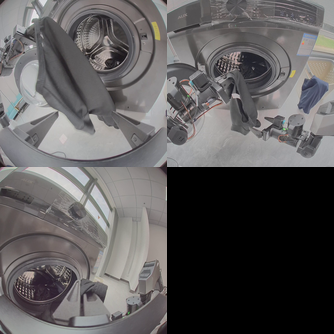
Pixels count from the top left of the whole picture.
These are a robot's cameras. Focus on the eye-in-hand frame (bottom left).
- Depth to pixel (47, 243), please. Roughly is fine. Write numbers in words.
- Fourteen centimetres.
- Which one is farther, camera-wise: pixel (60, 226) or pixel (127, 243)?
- Pixel (127, 243).
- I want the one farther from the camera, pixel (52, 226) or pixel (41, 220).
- Pixel (52, 226).
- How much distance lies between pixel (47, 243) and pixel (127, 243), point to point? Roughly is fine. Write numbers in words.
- Two hundred sixty-three centimetres.
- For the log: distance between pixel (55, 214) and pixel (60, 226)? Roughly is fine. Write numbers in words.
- Four centimetres.
